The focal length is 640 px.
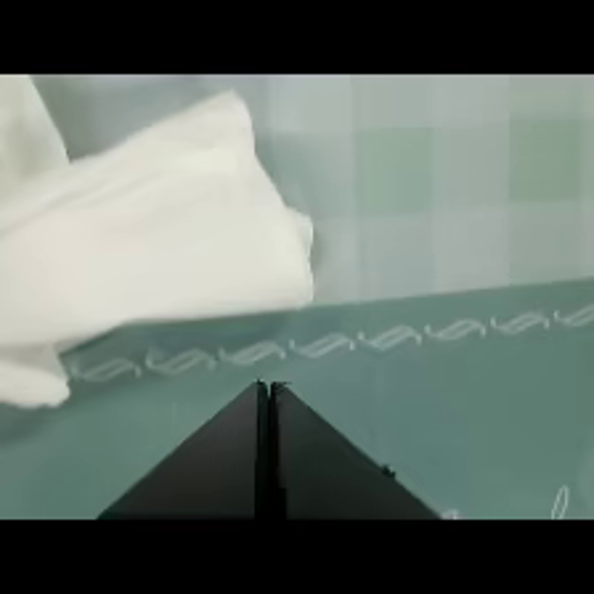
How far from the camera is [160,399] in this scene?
12.22 inches

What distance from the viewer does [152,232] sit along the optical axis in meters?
0.284

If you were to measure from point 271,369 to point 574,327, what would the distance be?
0.533 ft

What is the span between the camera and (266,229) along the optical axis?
0.293m

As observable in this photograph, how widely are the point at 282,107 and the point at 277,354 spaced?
118 millimetres

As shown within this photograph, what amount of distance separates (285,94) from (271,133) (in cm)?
1.9

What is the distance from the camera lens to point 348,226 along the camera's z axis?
31.1 cm

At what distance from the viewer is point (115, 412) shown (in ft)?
1.011

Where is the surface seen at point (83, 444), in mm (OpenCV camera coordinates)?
(-93, 66, 308)

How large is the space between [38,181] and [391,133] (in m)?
0.163

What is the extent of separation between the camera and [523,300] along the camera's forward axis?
1.081ft

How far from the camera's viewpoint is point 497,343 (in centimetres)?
33.2

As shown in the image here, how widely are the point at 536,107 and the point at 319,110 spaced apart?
0.109 metres

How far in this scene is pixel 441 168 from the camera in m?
0.312

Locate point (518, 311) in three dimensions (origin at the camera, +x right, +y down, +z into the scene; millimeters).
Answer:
(125, 2, 330)

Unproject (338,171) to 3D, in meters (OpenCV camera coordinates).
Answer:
(0.029, -0.065, 0.306)

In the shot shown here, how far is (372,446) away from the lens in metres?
0.330
